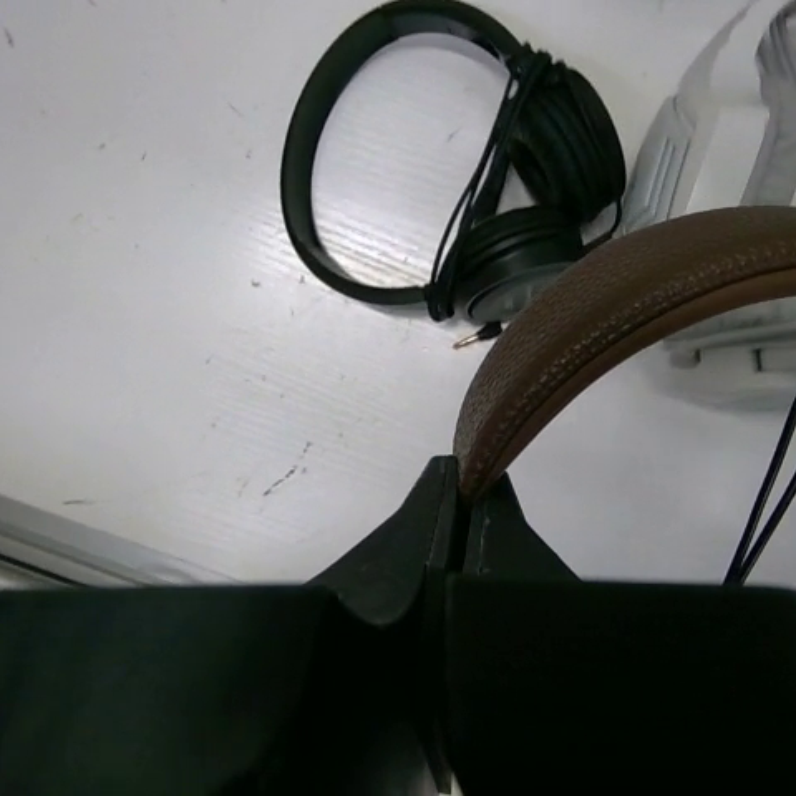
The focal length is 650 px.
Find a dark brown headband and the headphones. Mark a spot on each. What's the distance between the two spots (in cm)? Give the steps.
Dark brown headband: pixel (680, 272), depth: about 10.6 cm
Headphones: pixel (554, 133), depth: about 28.1 cm
Difference in the image plane: about 9.6 cm
Depth difference = 28.1 - 10.6 = 17.5 cm
Straight-line distance = sqrt(difference in the image plane^2 + depth difference^2) = sqrt(9.6^2 + 17.5^2) = 20.0 cm
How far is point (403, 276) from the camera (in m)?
0.35
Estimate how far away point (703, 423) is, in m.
0.35
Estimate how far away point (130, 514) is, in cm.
36.3
